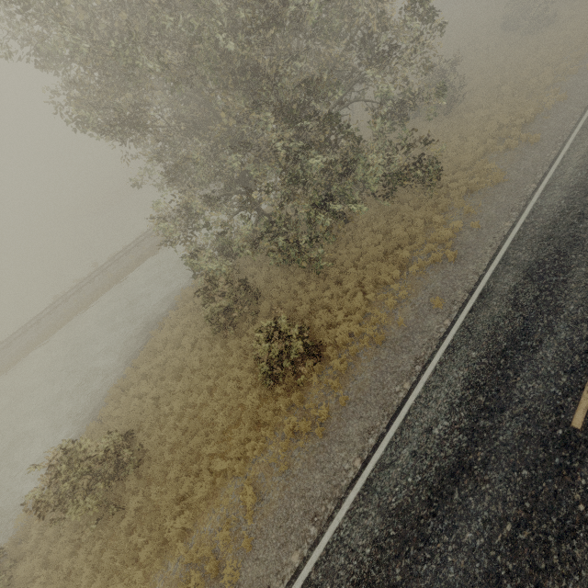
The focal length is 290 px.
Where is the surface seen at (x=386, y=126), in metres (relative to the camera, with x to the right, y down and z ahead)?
(4.30, -7.82, 13.70)

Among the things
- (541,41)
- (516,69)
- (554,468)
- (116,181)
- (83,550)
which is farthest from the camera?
(116,181)

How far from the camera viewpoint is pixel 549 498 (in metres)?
6.69

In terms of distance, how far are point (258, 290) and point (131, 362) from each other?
9.41 m

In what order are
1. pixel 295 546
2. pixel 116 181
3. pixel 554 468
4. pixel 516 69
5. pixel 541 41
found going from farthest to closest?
pixel 116 181 > pixel 541 41 > pixel 516 69 > pixel 295 546 > pixel 554 468

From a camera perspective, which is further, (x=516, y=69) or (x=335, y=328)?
(x=516, y=69)

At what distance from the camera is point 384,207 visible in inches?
699

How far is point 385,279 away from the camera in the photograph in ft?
44.4

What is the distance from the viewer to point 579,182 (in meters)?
12.7

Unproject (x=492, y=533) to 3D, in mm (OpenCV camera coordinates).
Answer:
(4525, 5444, 6688)

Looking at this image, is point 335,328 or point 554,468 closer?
point 554,468

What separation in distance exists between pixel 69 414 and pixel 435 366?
1995cm

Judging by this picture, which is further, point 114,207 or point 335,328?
point 114,207

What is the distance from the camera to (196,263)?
15102mm

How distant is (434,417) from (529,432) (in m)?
2.26

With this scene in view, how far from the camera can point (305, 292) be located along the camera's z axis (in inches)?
603

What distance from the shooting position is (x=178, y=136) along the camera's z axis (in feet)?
41.5

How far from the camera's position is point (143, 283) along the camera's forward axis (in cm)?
2566

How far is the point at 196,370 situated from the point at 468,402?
12.1 metres

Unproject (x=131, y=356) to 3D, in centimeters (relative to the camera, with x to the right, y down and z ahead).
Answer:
(-1026, 392, 1859)
